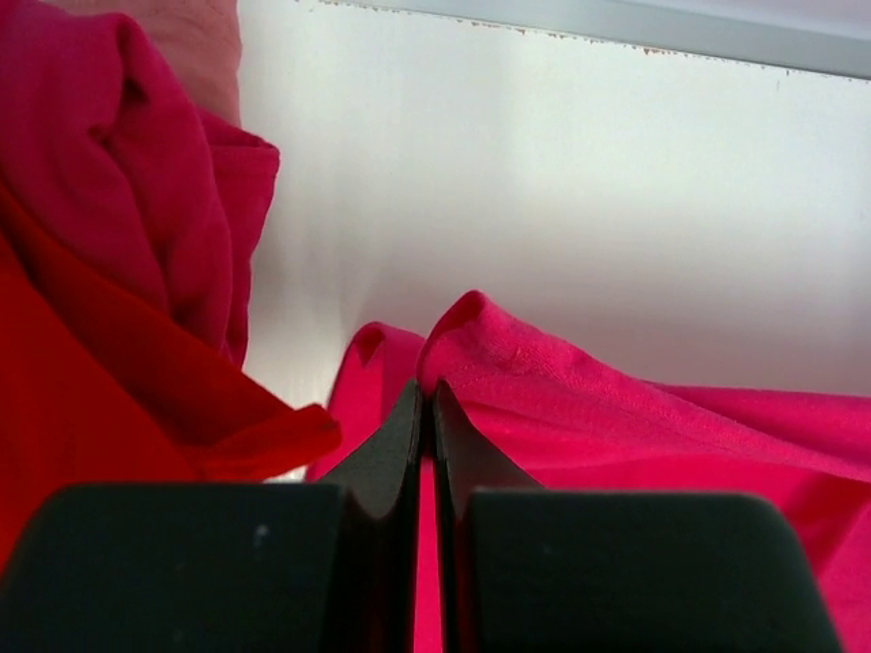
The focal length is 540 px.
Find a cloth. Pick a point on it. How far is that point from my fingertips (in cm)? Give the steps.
Where the fingertips would meet: pixel (424, 395), depth ≈ 14.9 cm
Cloth: pixel (140, 180), depth ≈ 15.2 cm
Ahead = object depth − fingertip depth = 15.2 − 14.9 = 0.3 cm
Right of the fingertips ≈ -8.2 cm
Down from the fingertips ≈ -6.1 cm
Straight-line distance = √(ahead² + right² + down²) = √(0.3² + (-8.2)² + (-6.1)²) = 10.2 cm
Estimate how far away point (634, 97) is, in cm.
28.8
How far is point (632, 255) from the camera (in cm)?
29.4
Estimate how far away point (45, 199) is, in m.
0.14
